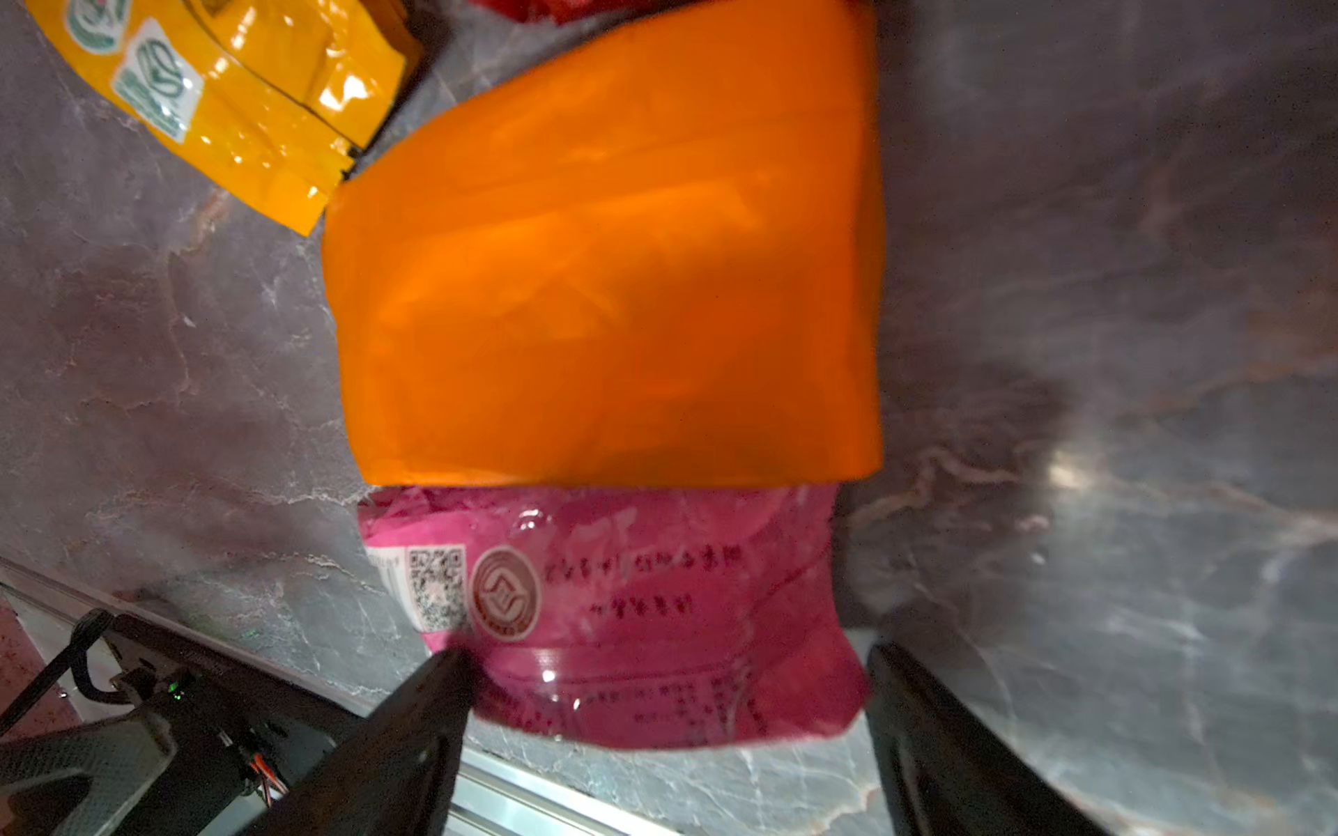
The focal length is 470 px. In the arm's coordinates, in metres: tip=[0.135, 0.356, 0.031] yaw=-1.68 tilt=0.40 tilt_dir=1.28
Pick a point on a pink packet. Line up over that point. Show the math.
Pink packet: pixel (638, 611)
Going straight down, the gripper lands at: (698, 603)
Gap right in the picture ≈ 0.000 m
Gap up in the picture ≈ 0.027 m
Picture right, in the arm's axes = (cos(yaw), sin(yaw)) = (cos(-1.68), sin(-1.68)) = (-0.109, -0.994)
Picture up, in the arm's axes = (-sin(yaw), cos(yaw)) = (0.994, -0.109)
Move = gap right × picture right + gap up × picture up = 0.000 × (-0.109, -0.994) + 0.027 × (0.994, -0.109) = (0.027, -0.003) m
Goal = tip + move = (0.135, 0.356) + (0.027, -0.003) = (0.162, 0.353) m
Length of the move = √(0.027² + (-0.003)²) = 0.027 m
Lined up before the move (within 0.02 m)? 0.027 ≥ 0.02, so no
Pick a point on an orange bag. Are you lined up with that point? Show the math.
Orange bag: pixel (620, 201)
Going straight down, the gripper lands at: (698, 603)
Gap right in the picture ≈ -0.005 m
Gap up in the picture ≈ 0.084 m
Picture right, in the arm's axes = (cos(yaw), sin(yaw)) = (cos(-1.68), sin(-1.68)) = (-0.109, -0.994)
Picture up, in the arm's axes = (-sin(yaw), cos(yaw)) = (0.994, -0.109)
Move = gap right × picture right + gap up × picture up = -0.005 × (-0.109, -0.994) + 0.084 × (0.994, -0.109) = (0.084, -0.004) m
Goal = tip + move = (0.135, 0.356) + (0.084, -0.004) = (0.219, 0.352) m
Length of the move = √(0.084² + (-0.004)²) = 0.084 m
Lined up (within 0.02 m)? 0.084 ≥ 0.02, so no
